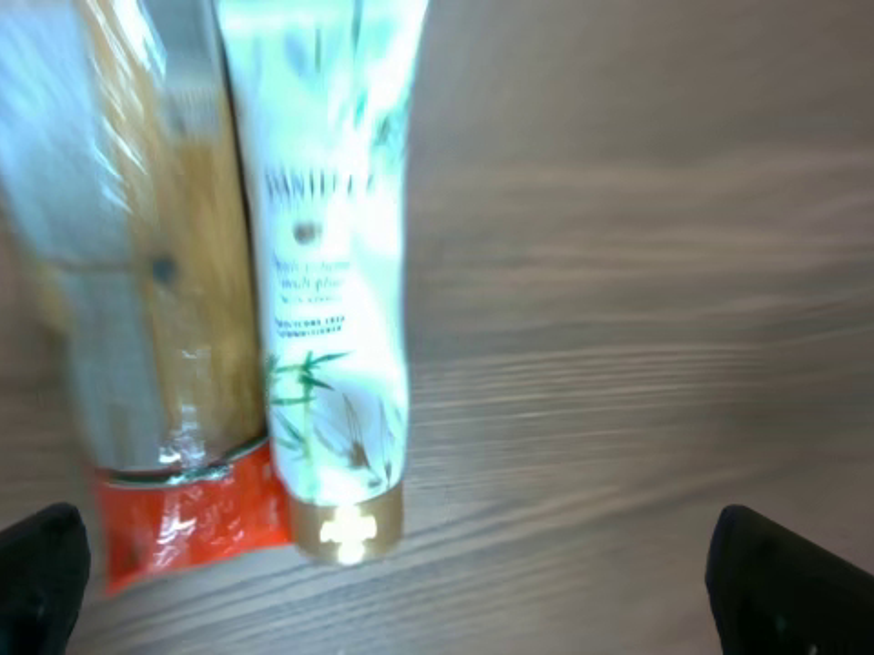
(1) left/right distance from the fingertips to the white Pantene tube
1. right by 2.1 centimetres 2. left by 2.1 centimetres
Solution: 2. left by 2.1 centimetres
(2) Does the TCP fall short of the white Pantene tube after 7 centimetres along its heading?
1. Yes 2. No
Solution: 1. Yes
